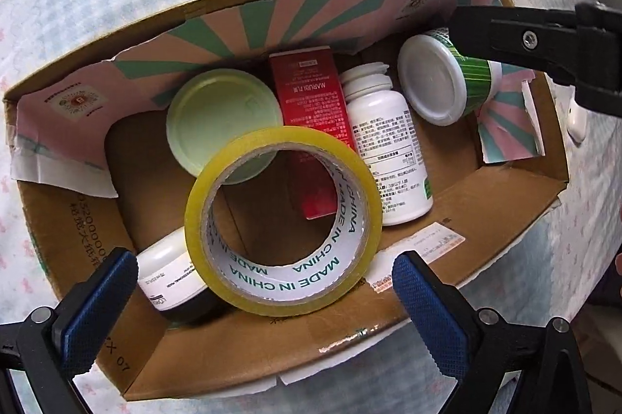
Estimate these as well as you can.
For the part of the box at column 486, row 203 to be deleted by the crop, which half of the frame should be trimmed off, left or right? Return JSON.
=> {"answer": "right"}
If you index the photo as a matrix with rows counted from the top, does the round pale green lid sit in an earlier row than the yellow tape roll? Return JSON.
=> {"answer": "yes"}
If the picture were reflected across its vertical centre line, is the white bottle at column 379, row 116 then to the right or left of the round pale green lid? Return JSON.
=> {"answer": "left"}
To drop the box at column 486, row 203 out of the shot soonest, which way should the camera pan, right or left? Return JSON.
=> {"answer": "left"}
